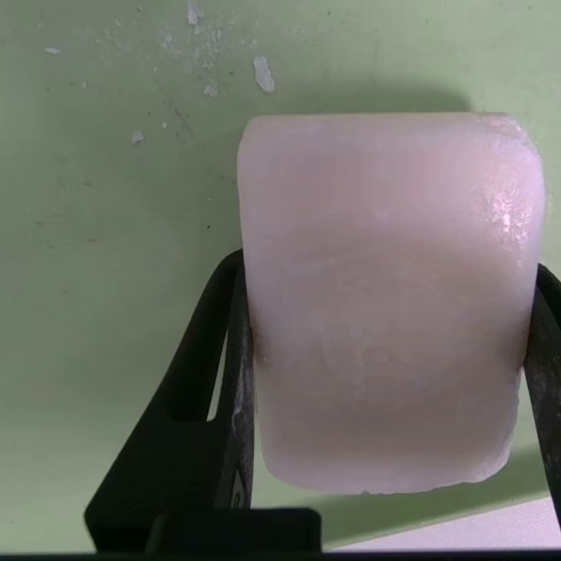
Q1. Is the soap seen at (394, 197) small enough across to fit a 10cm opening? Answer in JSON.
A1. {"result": true}

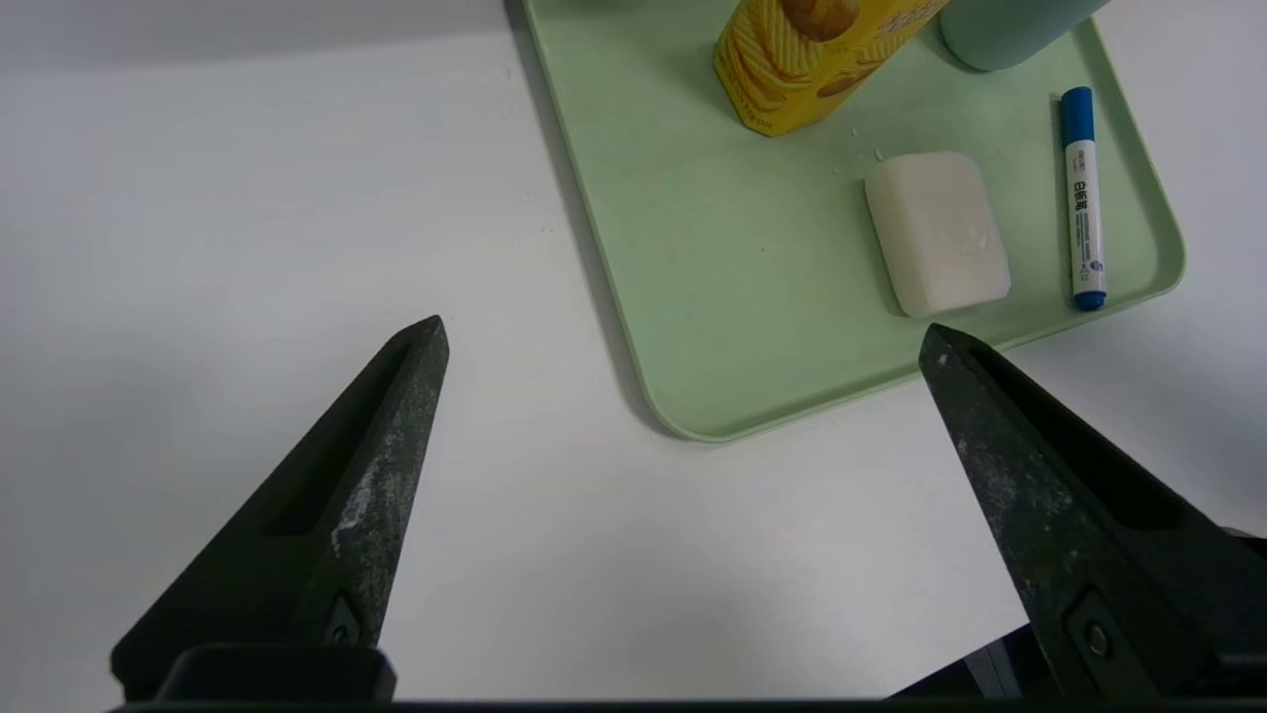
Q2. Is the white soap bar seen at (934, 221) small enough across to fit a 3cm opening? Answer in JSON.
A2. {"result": false}

